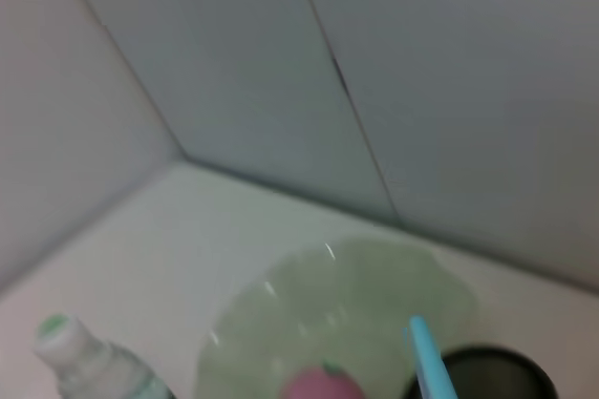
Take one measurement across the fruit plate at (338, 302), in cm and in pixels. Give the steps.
Actual span ≈ 20.5 cm
Opposite edges: (210, 333), (468, 333)
Span in pixels = 468 - 210 = 258 px
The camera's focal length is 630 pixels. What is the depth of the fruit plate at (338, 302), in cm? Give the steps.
Depth = focal length * actual span / span in pixels = 630 * 20.5 / 258 = 50.1 cm
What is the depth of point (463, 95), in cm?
45.4
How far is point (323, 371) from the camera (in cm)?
45.0
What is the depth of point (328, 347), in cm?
53.2
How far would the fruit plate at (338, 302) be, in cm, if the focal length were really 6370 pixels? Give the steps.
Depth = focal length * actual span / span in pixels = 6370 * 20.5 / 258 = 506.1 cm
